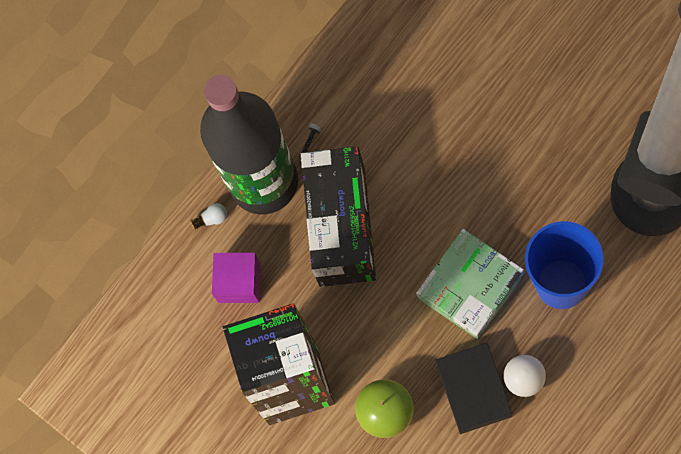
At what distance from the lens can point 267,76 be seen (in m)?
2.95

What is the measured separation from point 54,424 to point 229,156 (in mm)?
369

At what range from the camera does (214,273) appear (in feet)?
6.49

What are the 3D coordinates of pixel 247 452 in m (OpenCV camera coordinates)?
(-0.097, 0.235, 1.972)

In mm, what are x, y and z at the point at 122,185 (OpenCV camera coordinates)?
(-337, -64, 2927)

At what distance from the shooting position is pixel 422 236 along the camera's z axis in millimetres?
2013

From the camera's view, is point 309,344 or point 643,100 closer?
point 309,344

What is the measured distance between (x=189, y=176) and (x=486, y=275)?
1037mm

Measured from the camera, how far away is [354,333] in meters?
1.99

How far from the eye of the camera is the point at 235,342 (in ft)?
5.89

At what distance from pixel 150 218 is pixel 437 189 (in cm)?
96.9

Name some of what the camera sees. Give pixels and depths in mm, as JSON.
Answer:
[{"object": "bottle", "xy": [247, 147], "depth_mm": 1840}]

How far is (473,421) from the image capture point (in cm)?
193.3

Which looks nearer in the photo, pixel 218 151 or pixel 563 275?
pixel 218 151

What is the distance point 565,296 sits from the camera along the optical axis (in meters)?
1.87

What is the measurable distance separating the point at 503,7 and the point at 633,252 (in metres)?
0.31

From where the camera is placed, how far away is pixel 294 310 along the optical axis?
179.8cm
